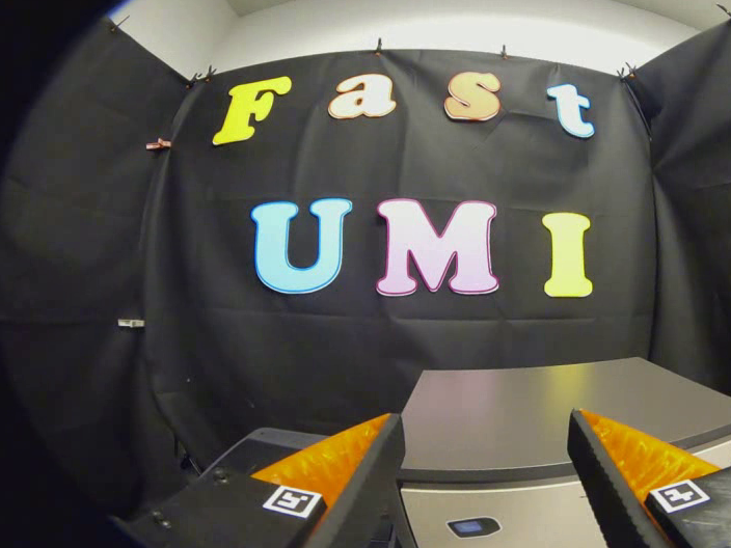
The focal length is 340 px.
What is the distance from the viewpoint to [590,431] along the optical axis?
98mm

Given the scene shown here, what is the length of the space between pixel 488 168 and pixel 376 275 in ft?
1.673

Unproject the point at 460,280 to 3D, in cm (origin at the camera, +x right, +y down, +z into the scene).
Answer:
(26.9, 2.2, 94.2)

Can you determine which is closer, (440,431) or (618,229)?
(440,431)

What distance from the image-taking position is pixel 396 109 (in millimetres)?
1028

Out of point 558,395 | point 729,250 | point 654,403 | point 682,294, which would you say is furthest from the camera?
point 682,294

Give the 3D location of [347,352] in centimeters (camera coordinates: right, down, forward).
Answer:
(-6.2, 25.4, 96.5)

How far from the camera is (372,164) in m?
1.013

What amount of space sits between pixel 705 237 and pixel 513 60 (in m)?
1.024

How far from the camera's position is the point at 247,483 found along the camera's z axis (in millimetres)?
80

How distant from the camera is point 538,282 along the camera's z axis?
2.967ft

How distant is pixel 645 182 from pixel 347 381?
120.7 centimetres

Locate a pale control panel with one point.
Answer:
(490, 542)

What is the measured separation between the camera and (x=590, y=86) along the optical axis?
2.984 feet

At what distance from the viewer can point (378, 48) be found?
1071 millimetres

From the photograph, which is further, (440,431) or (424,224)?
(424,224)

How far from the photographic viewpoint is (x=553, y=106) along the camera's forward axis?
94.2 cm

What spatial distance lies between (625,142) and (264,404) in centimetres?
157.3
